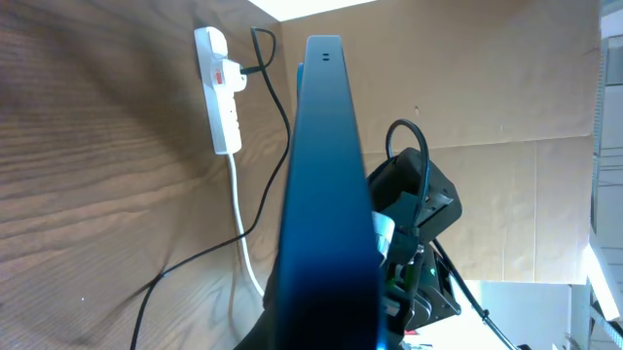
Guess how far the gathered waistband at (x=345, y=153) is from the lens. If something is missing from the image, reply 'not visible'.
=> not visible
Check whether the distance from the camera to the spot at pixel (x=255, y=227) exceeds 2000 mm.
=> no
How far from the spot at pixel (x=443, y=68) is the spot at pixel (x=506, y=232)?
=> approx 505 mm
